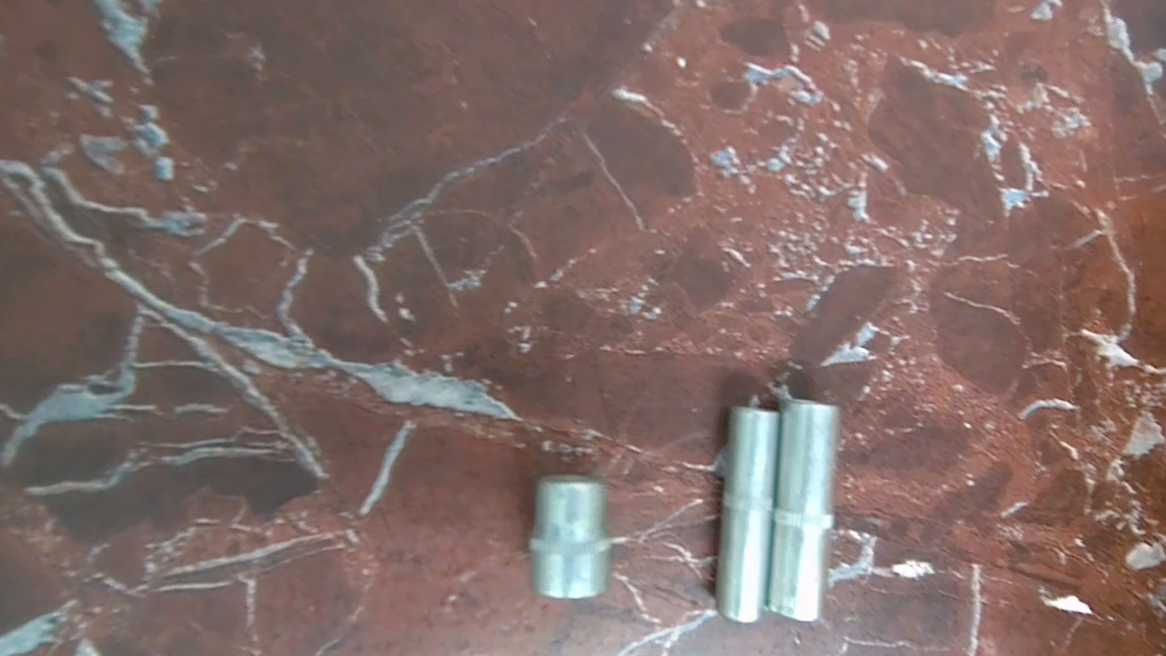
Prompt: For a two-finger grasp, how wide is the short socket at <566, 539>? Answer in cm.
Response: roughly 1.6 centimeters

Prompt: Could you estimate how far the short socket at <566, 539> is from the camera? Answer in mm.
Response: roughly 144 millimeters

